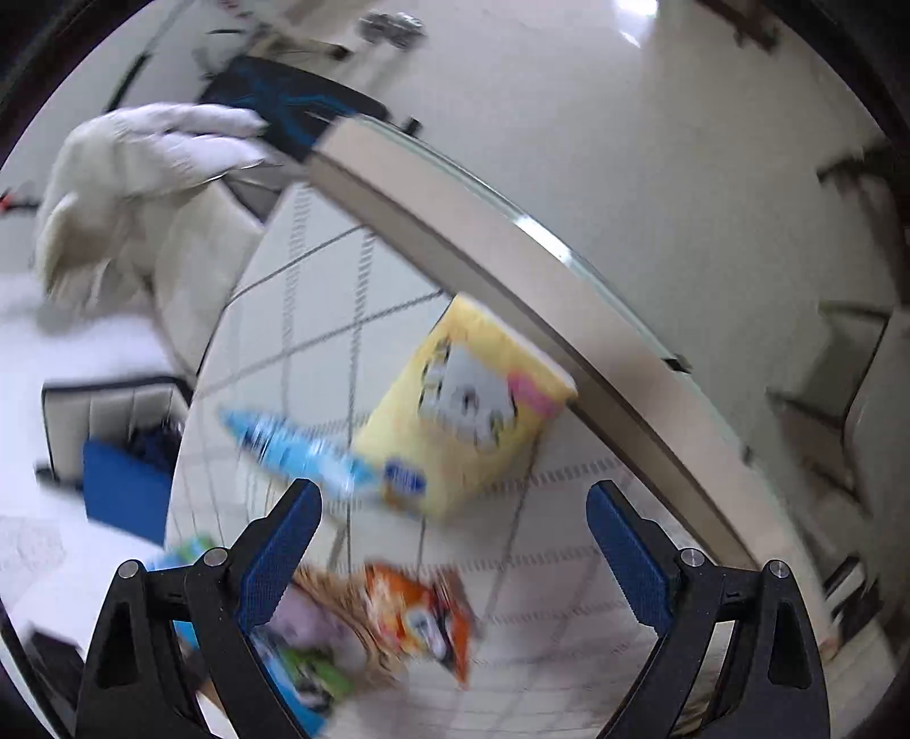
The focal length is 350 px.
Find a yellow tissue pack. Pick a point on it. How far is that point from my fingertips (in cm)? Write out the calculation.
Where the fingertips would meet: pixel (455, 481), depth ≈ 12.9 cm
Yellow tissue pack: pixel (478, 391), depth ≈ 18.0 cm
Forward = object depth − fingertip depth = 18.0 − 12.9 = 5.1 cm
Right of the fingertips ≈ 1.2 cm
Down from the fingertips ≈ -3.3 cm
Straight-line distance = √(forward² + right² + down²) = √(5.1² + 1.2² + (-3.3)²) = 6.2 cm
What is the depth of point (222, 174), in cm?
58.6
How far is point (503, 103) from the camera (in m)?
0.760
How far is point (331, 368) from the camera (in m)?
0.225
